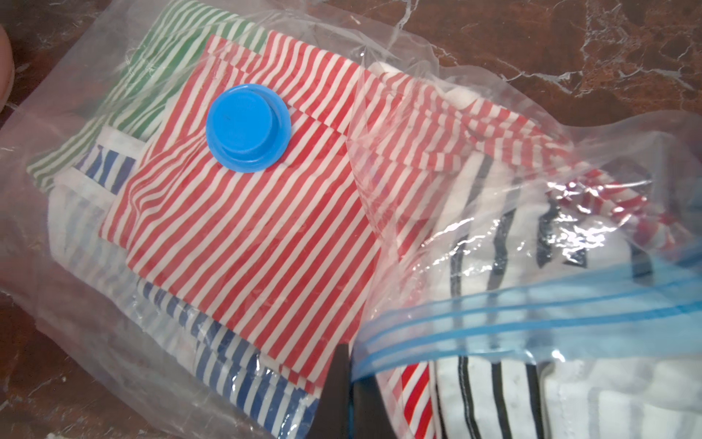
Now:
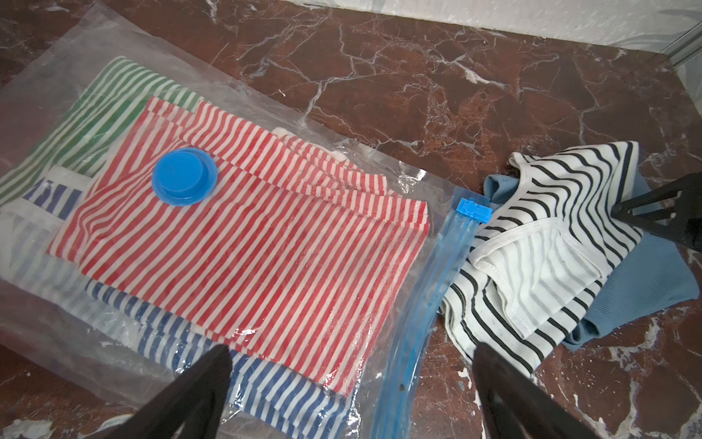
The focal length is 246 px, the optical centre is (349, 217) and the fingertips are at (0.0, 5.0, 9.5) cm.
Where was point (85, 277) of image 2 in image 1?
[134, 272]
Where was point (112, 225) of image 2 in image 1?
[164, 203]
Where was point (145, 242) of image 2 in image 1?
[203, 227]
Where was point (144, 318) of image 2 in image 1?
[202, 333]
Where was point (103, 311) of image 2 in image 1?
[157, 316]
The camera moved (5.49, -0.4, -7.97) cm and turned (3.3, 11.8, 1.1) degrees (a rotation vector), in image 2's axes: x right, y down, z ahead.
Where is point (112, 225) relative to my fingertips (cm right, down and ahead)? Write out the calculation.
Match in image 1: (164, 203)
Lens distortion: small
Without the rotation = (164, 203) rotated by (-3.3, -11.8, -1.1) degrees = (69, 221)
Shift in x = 69 - 112 = -43 px
Pixels from centre = 69 - 349 = -280 px
Depth = (focal length * move right - pixels from centre * move ahead) / shift = (246 * 5.49 - (-280) * (-7.97)) / (-43) = (1350.54 - 2231.6) / (-43) = -881.06 / (-43) = 20.5 cm
Right of the camera = (x - centre x) * depth / focal length = (112 - 349) * 20.5 / 246 = -19.8 cm
Down from the camera = (y - centre y) * depth / focal length = (225 - 217) * 20.5 / 246 = 0.7 cm
From the fingertips = (right, down, depth) - fingertips = (-19.8, 0.7, 20.5) - (0.0, 5.0, 9.5) = (-19.8, -4.3, 11.0) cm
Is that point where the fingertips would close? no
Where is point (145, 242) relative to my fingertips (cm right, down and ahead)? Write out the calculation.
Match in image 1: (203, 227)
Lens distortion: small
Without the rotation = (203, 227) rotated by (-3.3, -11.8, -1.1) degrees = (123, 248)
Shift in x = 123 - 145 = -22 px
Pixels from centre = 123 - 349 = -226 px
Depth = (focal length * move right - pixels from centre * move ahead) / shift = (246 * 5.49 - (-226) * (-7.97)) / (-22) = (1350.54 - 1801.22) / (-22) = -450.68 / (-22) = 20.5 cm
Right of the camera = (x - centre x) * depth / focal length = (145 - 349) * 20.5 / 246 = -17.0 cm
Down from the camera = (y - centre y) * depth / focal length = (242 - 217) * 20.5 / 246 = 2.1 cm
From the fingertips = (right, down, depth) - fingertips = (-17.0, 2.1, 20.5) - (0.0, 5.0, 9.5) = (-17.0, -2.9, 11.0) cm
Is that point where the fingertips would close? no
